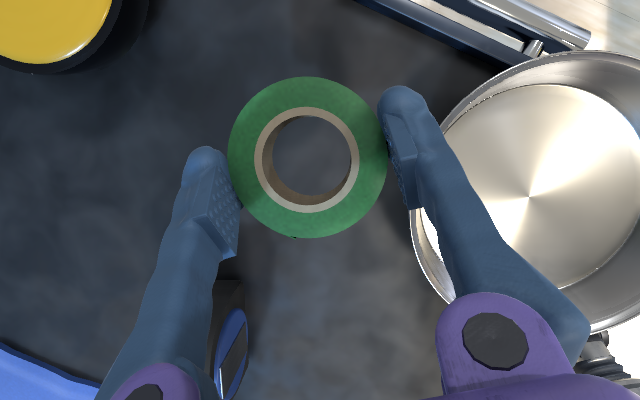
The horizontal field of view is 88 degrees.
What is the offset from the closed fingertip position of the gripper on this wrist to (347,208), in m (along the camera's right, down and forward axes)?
(0.017, 0.023, -0.003)

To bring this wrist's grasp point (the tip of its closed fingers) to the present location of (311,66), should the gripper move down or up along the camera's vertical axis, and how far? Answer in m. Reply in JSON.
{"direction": "up", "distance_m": 0.062}

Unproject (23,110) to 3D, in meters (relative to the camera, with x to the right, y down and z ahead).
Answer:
(-0.199, -0.060, 0.224)

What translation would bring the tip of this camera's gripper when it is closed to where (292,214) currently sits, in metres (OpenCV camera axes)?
(-0.005, 0.025, -0.001)

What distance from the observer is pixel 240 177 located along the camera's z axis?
13.2 cm

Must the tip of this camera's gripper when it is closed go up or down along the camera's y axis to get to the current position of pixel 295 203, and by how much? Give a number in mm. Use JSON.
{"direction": "down", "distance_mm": 21}

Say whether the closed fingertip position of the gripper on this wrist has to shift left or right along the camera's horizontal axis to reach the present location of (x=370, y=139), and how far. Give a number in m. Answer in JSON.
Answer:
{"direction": "right", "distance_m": 0.025}

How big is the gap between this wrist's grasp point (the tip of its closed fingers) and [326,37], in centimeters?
10.1

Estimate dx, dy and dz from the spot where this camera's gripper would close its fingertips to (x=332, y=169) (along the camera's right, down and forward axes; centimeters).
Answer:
(1.4, 0.0, 8.1)

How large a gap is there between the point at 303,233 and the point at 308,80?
0.059 m

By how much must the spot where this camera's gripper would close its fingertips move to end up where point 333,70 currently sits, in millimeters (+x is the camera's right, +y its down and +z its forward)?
(14, -59, 68)

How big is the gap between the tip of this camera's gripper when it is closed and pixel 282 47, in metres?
0.101

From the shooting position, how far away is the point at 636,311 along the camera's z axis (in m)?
0.178

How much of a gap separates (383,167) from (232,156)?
59 mm

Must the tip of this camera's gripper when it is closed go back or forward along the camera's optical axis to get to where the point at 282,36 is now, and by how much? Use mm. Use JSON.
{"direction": "forward", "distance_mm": 66}

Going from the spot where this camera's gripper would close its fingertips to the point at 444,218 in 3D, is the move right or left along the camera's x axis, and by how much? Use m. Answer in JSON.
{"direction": "right", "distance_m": 0.035}

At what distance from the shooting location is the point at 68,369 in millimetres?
268

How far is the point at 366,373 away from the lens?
9.71 inches

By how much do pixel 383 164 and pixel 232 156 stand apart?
0.058 m

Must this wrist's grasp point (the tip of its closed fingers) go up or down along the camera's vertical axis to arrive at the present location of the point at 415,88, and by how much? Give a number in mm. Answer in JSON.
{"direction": "up", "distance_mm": 47}
